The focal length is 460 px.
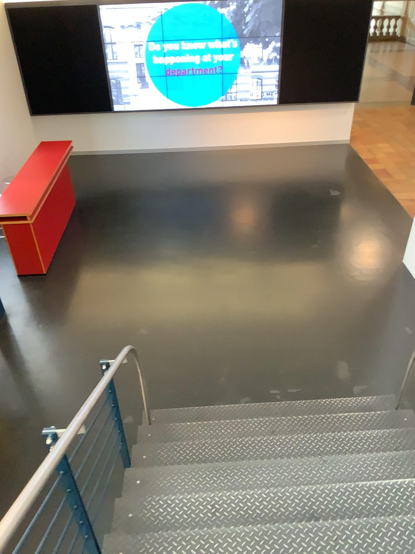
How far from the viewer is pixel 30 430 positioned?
3.91 meters

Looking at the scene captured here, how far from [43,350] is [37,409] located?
2.48 feet

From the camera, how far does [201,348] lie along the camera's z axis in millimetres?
4715

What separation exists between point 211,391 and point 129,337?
1.15 metres

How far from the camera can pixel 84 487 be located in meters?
2.40

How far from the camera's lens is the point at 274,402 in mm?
3979

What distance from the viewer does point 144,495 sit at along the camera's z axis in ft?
8.59

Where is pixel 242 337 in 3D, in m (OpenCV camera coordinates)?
(0.37, 0.70, 4.85)

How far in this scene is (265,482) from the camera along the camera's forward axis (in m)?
2.71

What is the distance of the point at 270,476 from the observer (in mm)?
2785

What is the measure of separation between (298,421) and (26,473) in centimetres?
212

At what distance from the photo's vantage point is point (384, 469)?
110 inches

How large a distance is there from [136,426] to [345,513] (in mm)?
1784

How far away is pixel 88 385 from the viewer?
4.30 metres

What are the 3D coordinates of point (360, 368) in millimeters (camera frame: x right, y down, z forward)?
(1479, 927, 4422)

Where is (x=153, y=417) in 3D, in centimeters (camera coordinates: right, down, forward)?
(-44, 121, 381)

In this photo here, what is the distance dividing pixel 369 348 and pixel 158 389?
2.15 metres
